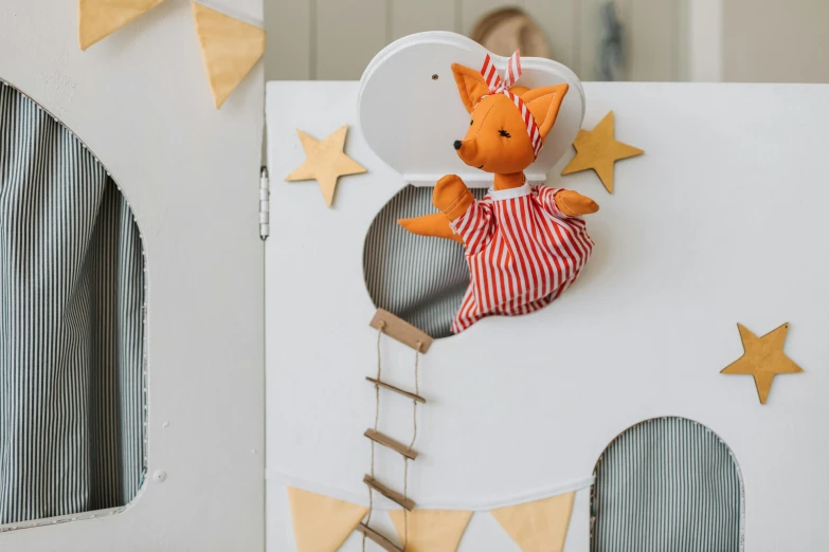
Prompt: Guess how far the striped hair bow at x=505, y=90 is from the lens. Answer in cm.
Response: The camera is 81.1cm from the striped hair bow at x=505, y=90.

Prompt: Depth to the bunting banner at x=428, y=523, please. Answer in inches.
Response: 35.9in or so.

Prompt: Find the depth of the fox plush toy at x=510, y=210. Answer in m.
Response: 0.846m or so.

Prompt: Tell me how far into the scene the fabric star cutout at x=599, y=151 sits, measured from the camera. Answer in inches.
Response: 35.9in.

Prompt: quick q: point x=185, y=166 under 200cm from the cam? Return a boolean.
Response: true

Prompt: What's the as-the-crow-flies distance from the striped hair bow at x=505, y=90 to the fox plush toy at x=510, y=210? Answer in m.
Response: Straight line: 0.121m.

